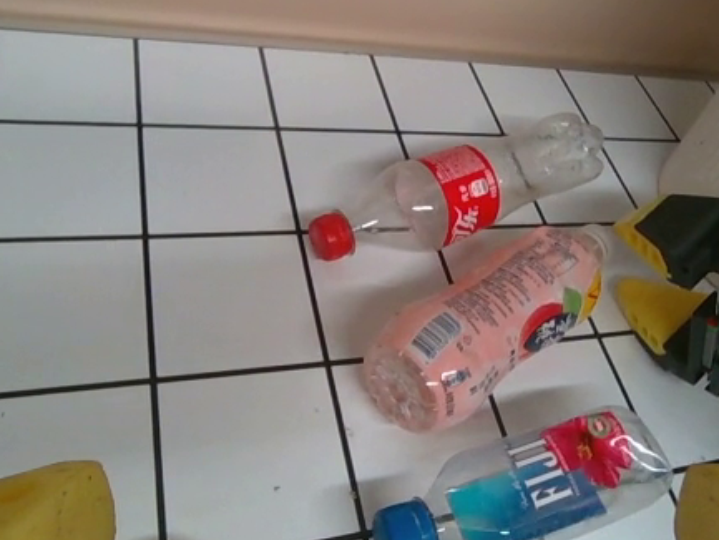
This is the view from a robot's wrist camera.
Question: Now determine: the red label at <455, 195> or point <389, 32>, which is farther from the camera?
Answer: Point <389, 32>

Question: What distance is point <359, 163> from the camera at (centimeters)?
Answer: 50.4 cm

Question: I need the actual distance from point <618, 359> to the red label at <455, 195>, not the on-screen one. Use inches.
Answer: 6.5 in

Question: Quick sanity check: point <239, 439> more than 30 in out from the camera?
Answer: No

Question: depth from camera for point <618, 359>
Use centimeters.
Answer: 45.4 cm

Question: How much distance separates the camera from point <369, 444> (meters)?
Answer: 0.375 m

